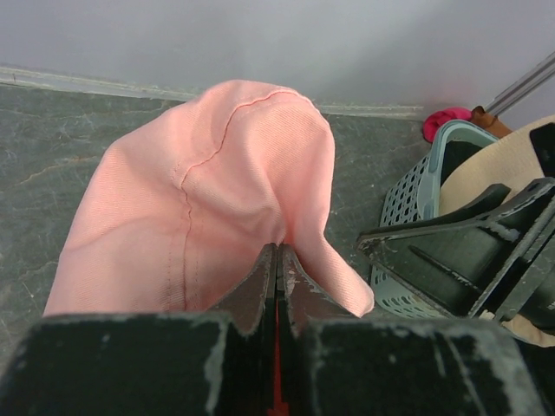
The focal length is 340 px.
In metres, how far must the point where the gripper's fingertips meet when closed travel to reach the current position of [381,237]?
0.100

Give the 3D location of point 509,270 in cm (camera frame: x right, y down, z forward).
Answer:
(13.1, 3.7, 19.4)

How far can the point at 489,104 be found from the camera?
80.7 cm

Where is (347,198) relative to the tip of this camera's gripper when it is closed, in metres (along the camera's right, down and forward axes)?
(0.115, -0.035, 0.442)

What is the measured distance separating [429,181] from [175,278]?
0.392 metres

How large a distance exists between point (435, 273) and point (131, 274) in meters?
0.175

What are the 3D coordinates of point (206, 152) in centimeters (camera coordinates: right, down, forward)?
(-3.4, -2.4, 15.0)

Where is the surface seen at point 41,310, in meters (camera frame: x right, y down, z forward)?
(-0.271, 0.116, 0.375)

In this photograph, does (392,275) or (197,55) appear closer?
(392,275)

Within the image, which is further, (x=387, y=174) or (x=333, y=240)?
(x=387, y=174)

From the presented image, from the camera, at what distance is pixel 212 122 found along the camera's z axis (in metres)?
0.151

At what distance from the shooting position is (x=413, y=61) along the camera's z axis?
0.597 m

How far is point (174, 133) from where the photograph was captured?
0.148 meters

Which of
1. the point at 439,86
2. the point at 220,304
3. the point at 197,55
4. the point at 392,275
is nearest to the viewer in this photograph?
the point at 220,304

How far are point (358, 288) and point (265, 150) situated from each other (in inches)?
2.63

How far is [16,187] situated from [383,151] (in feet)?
1.959

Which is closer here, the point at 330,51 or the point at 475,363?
the point at 475,363

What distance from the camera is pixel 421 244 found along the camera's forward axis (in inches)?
8.44

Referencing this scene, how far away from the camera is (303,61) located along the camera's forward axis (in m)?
0.540

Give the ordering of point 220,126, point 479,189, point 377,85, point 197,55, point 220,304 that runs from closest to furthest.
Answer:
point 220,304, point 220,126, point 479,189, point 197,55, point 377,85

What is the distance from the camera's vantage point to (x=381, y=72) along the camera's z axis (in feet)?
1.976

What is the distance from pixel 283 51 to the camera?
1.686 feet

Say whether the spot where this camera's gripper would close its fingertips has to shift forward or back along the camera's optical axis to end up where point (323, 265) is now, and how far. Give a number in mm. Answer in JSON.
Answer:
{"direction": "back", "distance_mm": 22}

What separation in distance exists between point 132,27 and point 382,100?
47.2 centimetres

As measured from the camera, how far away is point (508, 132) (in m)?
0.693

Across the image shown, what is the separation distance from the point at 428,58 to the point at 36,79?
2.061 ft

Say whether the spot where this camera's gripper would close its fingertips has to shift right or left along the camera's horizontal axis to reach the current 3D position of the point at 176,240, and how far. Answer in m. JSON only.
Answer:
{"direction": "left", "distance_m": 0.045}
